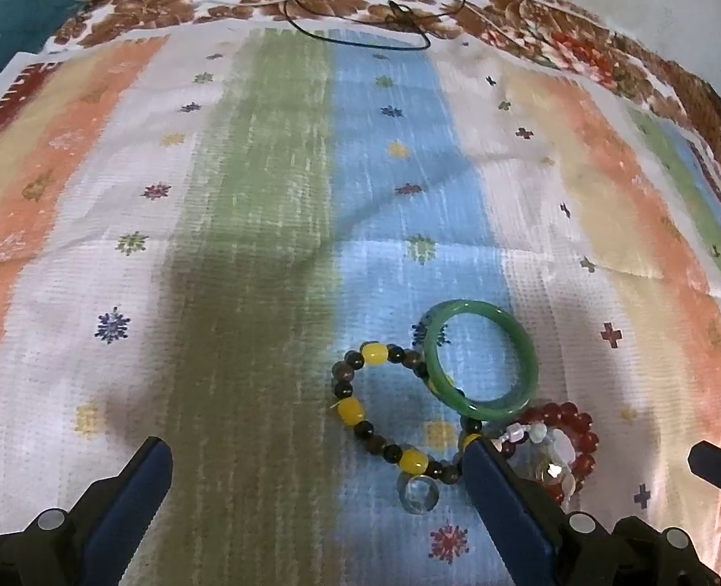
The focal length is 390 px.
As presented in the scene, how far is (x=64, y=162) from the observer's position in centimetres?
26.5

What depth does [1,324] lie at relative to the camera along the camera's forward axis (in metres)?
0.176

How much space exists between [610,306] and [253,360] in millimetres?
259

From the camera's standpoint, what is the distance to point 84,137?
0.933 ft

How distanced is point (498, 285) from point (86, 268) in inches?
10.75

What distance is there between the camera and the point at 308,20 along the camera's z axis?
46.9 centimetres

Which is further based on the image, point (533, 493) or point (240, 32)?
point (240, 32)

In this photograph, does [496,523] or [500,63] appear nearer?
[496,523]

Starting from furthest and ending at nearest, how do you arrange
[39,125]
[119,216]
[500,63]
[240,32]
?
[500,63], [240,32], [39,125], [119,216]

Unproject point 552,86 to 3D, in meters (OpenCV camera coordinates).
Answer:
(0.295, -0.317, 0.475)

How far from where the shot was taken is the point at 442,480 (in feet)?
0.589

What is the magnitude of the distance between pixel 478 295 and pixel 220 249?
0.547ft

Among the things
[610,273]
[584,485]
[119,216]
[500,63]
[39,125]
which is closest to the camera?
[584,485]

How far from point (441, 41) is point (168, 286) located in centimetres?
51.8

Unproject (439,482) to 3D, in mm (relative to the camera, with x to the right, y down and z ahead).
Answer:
(42, 95, 179)

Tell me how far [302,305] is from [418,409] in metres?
0.088

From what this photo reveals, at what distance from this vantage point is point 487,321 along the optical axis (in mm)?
234

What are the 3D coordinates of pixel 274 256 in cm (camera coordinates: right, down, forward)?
(-5.3, -2.3, 23.7)

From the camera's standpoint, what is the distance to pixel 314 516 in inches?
6.26

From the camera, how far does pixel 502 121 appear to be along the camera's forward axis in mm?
370

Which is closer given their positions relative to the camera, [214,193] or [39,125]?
[214,193]

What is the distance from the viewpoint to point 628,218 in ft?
1.070

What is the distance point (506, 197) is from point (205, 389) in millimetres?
261
